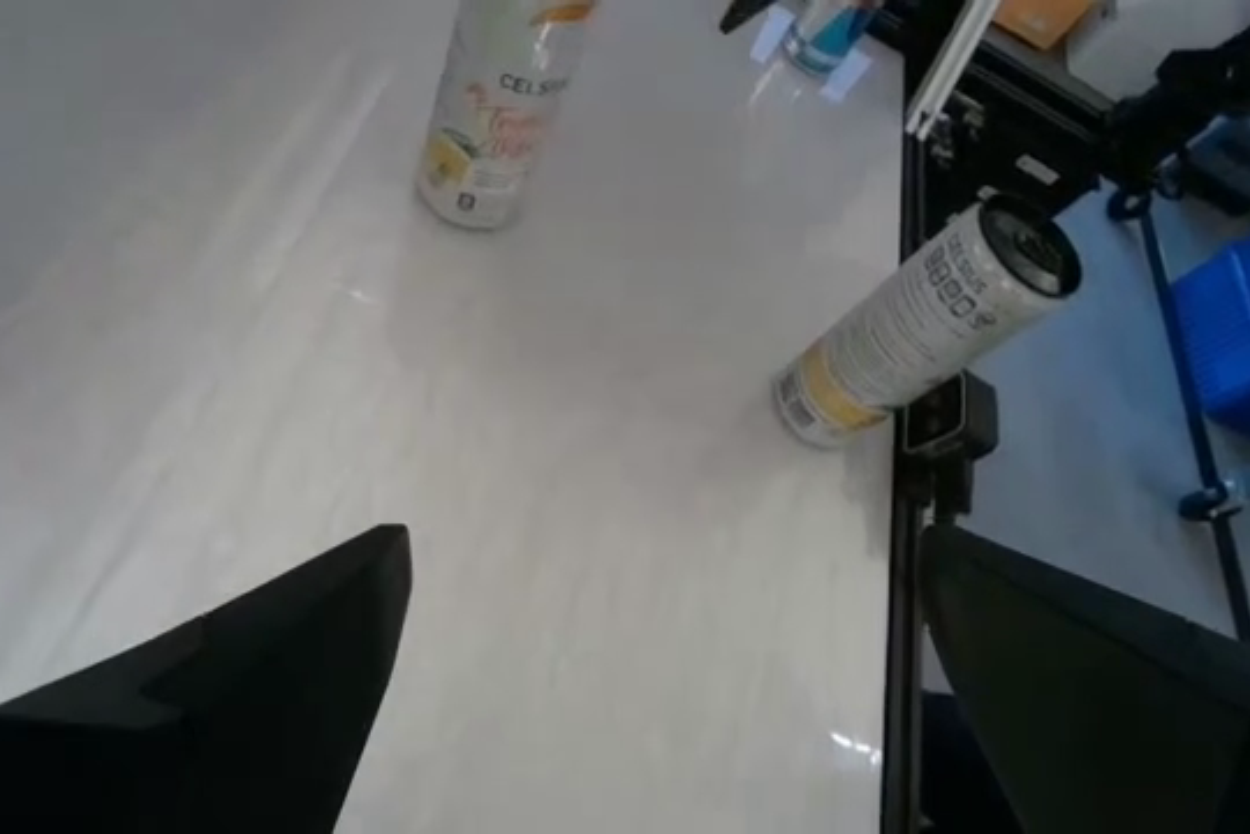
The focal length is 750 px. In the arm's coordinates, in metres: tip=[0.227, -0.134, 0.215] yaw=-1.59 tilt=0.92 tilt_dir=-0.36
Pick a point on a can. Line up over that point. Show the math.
Can: at (991, 274)
Going straight down, the gripper lands at: (385, 729)
Gap right in the picture ≈ 0.195 m
Gap up in the picture ≈ 0.165 m
Picture right, in the arm's axes = (cos(yaw), sin(yaw)) = (cos(-1.59), sin(-1.59)) = (-0.019, -1.000)
Picture up, in the arm's axes = (-sin(yaw), cos(yaw)) = (1.000, -0.019)
Move = gap right × picture right + gap up × picture up = 0.195 × (-0.019, -1.000) + 0.165 × (1.000, -0.019) = (0.161, -0.198) m
New position = tip + move = (0.227, -0.134) + (0.161, -0.198) = (0.388, -0.332) m
Length of the move = √(0.161² + (-0.198)²) = 0.255 m
Lined up before the move (within 0.02 m)? 0.255 ≥ 0.02, so no
